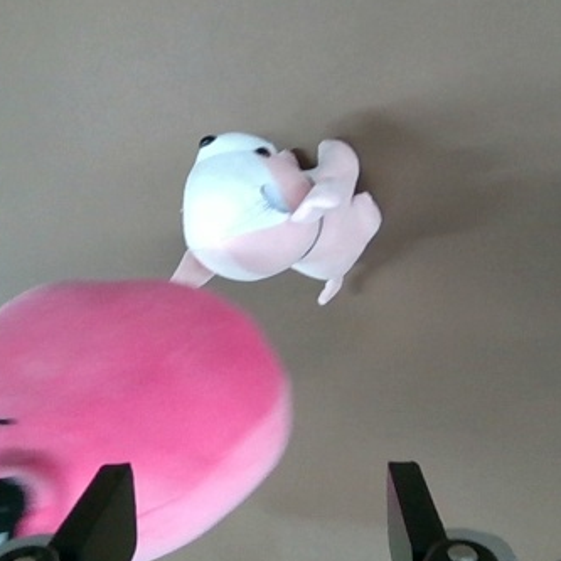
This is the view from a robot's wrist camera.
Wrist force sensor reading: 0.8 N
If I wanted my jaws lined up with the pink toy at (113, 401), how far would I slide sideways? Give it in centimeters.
Left by 5.4 cm.

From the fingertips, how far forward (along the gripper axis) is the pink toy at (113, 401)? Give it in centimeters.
6.2 cm.

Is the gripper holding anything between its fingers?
No, there is nothing between the gripper's fingers.

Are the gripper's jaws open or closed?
Open

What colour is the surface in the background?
Greyish beige

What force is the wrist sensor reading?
The wrist force sensor reads 0.8 N.

